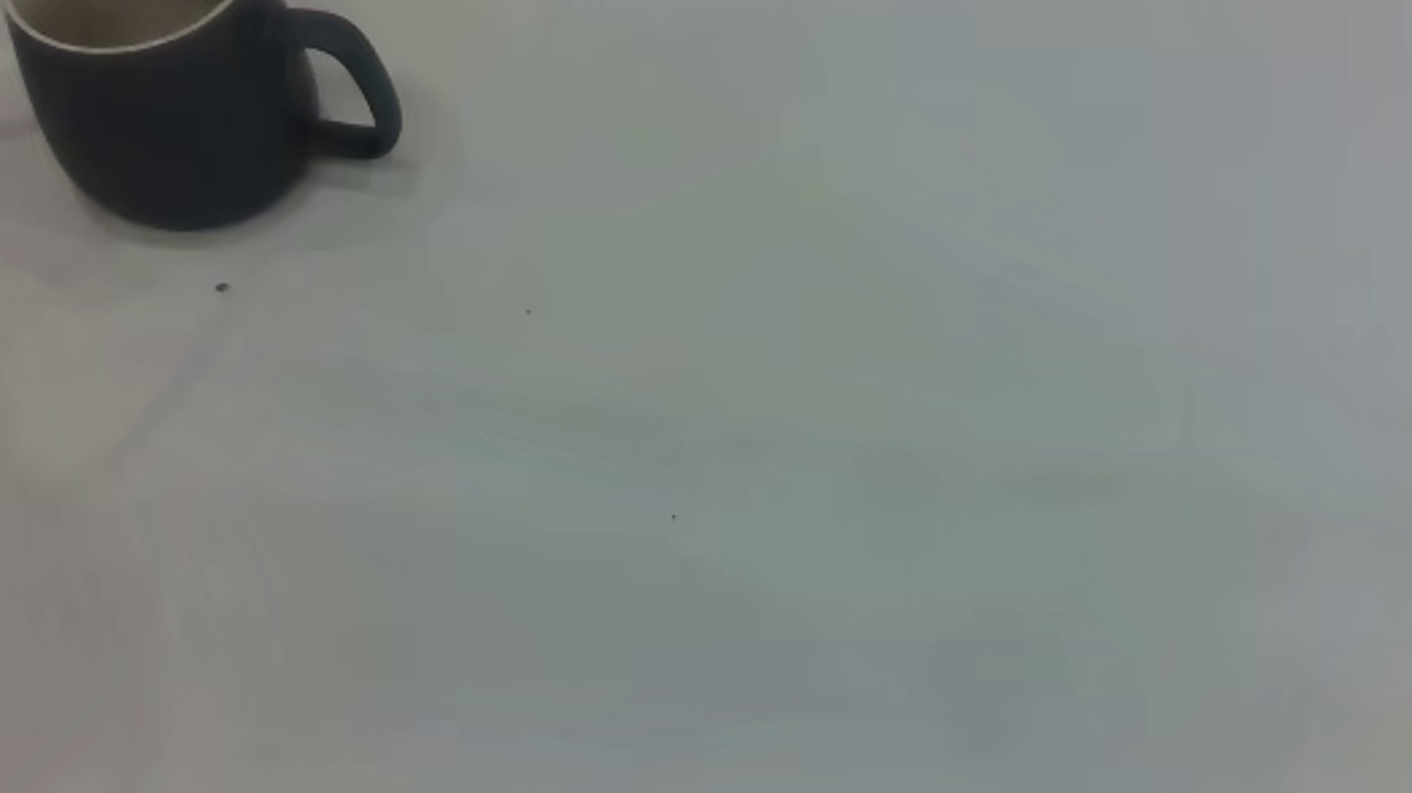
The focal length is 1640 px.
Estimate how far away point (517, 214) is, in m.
0.60
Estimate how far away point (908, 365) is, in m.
0.57
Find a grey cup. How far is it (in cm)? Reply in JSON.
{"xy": [166, 93], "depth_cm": 54.0}
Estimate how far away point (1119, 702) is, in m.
0.50
